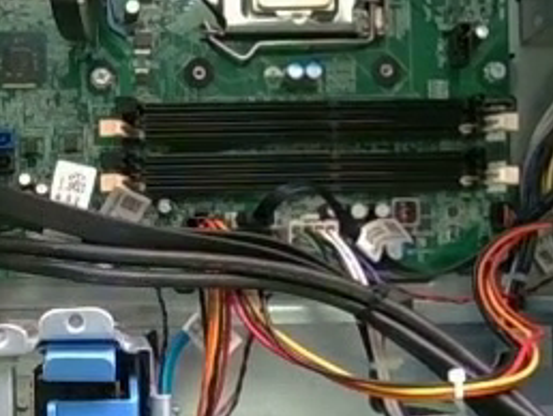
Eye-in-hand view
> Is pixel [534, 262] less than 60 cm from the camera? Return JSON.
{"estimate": true}
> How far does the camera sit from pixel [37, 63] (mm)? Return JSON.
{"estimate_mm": 333}
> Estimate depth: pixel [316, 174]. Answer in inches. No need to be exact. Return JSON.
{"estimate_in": 13}
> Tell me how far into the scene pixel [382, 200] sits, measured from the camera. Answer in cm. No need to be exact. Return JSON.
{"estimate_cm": 35}
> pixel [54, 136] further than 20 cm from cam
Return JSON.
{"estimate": true}
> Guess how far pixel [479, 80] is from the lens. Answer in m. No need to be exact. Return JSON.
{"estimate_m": 0.37}
